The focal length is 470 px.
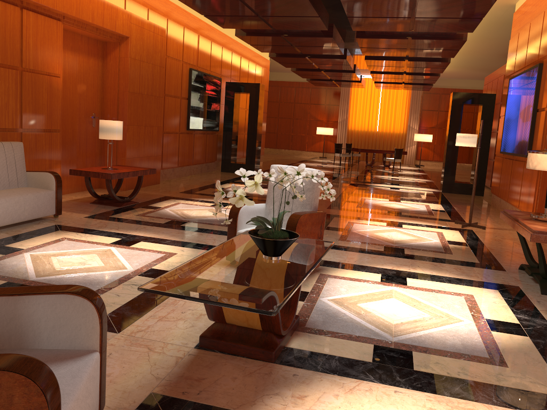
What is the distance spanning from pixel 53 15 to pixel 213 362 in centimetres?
597

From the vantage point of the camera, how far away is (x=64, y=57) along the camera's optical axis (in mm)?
7512

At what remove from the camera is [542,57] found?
7337 millimetres

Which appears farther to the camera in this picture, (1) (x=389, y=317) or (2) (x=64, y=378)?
(1) (x=389, y=317)

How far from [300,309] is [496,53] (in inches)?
571

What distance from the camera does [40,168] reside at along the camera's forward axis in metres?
6.72

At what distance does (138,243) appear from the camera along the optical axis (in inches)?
200

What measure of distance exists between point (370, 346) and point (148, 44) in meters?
7.63

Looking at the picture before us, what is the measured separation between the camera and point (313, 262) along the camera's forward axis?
119 inches

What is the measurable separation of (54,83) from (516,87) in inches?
305

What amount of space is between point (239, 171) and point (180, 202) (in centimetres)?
487

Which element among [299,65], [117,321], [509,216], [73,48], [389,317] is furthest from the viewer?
[299,65]

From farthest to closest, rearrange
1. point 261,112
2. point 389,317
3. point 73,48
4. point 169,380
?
point 261,112 > point 73,48 > point 389,317 > point 169,380

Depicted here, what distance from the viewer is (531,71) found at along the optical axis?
7.65 metres

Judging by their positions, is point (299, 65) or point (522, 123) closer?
point (522, 123)

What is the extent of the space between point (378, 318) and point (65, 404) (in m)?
2.38

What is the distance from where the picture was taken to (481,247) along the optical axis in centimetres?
597

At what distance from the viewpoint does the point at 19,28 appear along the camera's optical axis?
611cm

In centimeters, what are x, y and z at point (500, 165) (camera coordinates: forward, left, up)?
(946, -453, 41)

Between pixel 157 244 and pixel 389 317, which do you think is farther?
pixel 157 244

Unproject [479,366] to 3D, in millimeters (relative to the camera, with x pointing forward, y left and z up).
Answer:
(2817, -1225, -1074)

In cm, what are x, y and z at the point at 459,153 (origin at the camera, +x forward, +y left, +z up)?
(2254, -886, 155)

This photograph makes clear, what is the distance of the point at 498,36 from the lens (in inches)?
500
